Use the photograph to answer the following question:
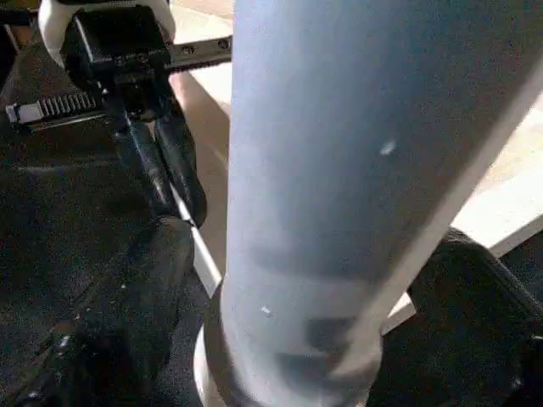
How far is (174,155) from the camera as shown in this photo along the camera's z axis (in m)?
0.141

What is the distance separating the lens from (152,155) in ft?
0.455

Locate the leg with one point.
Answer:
[355, 170]

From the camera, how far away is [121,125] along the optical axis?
0.463ft
